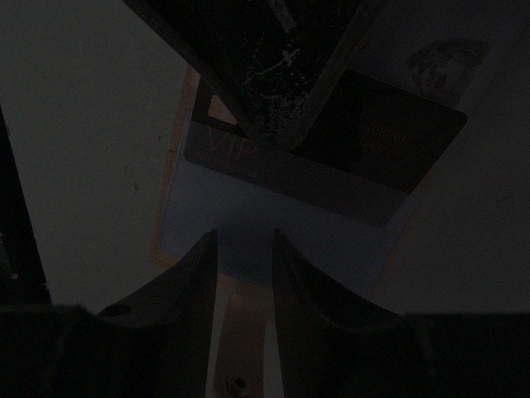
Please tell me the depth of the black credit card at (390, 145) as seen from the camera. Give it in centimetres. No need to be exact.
12 cm

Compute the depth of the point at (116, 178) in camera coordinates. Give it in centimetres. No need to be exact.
15 cm

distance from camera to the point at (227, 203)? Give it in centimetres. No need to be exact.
15 cm

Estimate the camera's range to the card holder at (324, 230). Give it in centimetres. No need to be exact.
15 cm

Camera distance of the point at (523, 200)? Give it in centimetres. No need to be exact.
15 cm

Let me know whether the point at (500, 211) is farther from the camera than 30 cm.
no

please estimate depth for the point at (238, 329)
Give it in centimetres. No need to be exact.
17 cm

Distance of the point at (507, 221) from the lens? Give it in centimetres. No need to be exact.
15 cm

